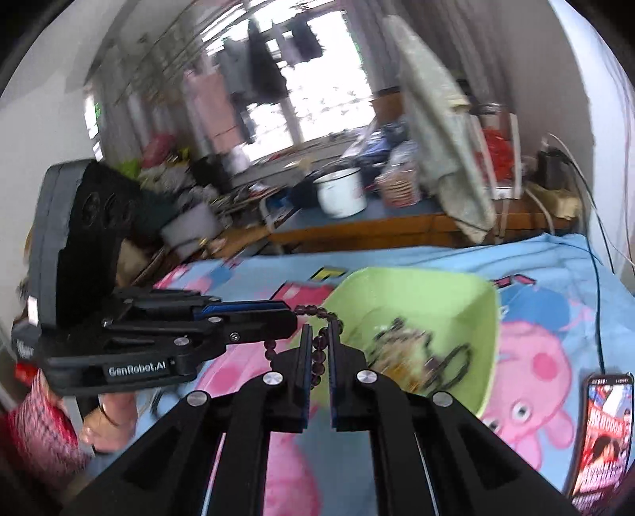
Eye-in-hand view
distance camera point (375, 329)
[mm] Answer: 263 millimetres.
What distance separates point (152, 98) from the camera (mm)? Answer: 1673 millimetres.
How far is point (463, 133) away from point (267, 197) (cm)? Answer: 160.6 centimetres.
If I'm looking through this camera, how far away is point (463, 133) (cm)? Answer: 27.7 centimetres.
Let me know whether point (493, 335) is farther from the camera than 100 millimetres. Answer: Yes.
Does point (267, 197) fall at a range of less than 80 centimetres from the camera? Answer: No.
